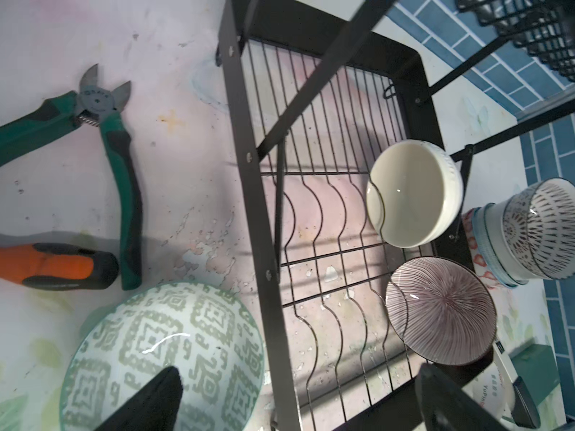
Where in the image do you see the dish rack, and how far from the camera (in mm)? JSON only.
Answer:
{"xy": [253, 187], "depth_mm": 210}

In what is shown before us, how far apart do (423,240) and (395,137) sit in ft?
0.679

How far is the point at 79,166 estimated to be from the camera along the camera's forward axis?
0.211 metres

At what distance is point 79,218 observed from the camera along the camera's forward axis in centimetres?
20.1

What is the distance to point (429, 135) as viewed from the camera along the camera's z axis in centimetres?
35.1

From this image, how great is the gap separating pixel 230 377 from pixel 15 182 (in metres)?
0.216

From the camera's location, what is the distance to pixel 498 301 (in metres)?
0.446

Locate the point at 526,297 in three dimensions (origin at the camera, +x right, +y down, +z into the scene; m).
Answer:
(0.527, 0.168, 0.500)

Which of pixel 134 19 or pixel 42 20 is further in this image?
pixel 134 19

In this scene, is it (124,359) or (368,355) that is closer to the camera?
(124,359)

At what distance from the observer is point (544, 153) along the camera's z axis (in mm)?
659

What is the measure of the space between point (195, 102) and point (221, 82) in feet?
0.135

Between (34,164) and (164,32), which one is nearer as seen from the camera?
(34,164)

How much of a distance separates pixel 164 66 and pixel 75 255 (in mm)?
190

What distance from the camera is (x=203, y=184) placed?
0.822ft

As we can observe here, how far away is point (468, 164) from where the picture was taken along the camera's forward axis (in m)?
0.301

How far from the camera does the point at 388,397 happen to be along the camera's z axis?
27.4 cm

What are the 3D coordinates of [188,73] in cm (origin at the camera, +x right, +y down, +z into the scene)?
(-10.4, -13.8, 27.2)
